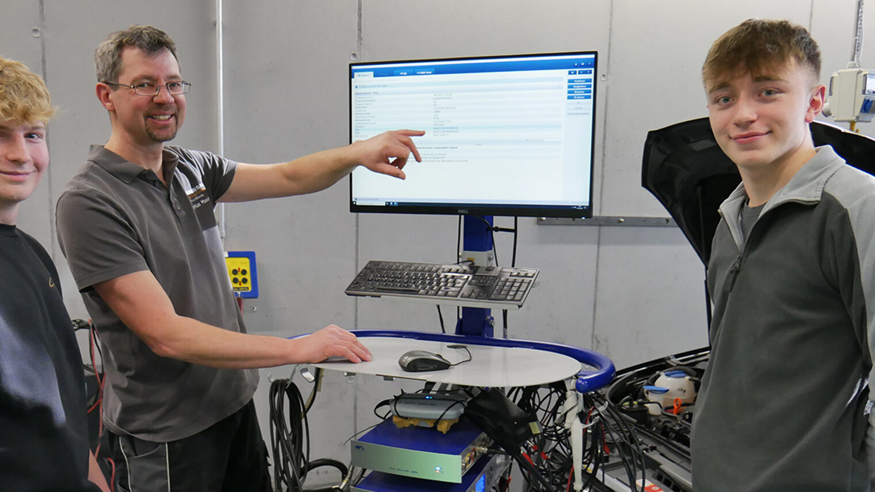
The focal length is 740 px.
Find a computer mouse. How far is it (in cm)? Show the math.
Location: (422, 362)
Edge pixels: (398, 361), (452, 364)
Apparent span = sqrt((452 - 398)**2 + (364 - 361)**2) = 54 px
Actual span ~ 10.5 cm
Distance from the camera = focal length * actual span / apparent span = 740 * 10.5 / 54 = 143.9 cm
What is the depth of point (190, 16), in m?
2.441
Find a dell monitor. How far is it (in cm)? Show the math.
Location: (480, 134)
Edge pixels: (351, 132), (594, 136)
Apparent span = sqrt((594 - 351)**2 + (136 - 132)**2) = 243 px
Actual span ~ 55.4 cm
Distance from the camera = focal length * actual span / apparent span = 740 * 55.4 / 243 = 168.7 cm
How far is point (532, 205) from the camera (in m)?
1.669
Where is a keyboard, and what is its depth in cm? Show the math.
Location: (445, 283)
Edge pixels: (354, 279), (531, 286)
Apparent span = sqrt((531 - 354)**2 + (286 - 279)**2) = 177 px
Actual span ~ 39.4 cm
Distance from the camera = focal length * actual span / apparent span = 740 * 39.4 / 177 = 164.7 cm
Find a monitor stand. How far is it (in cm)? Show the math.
Location: (479, 258)
Edge pixels: (476, 335), (478, 216)
Apparent span = sqrt((478 - 476)**2 + (335 - 216)**2) = 119 px
Actual span ~ 28.3 cm
Distance from the camera = focal length * actual span / apparent span = 740 * 28.3 / 119 = 176.0 cm
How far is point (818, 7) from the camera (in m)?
2.415
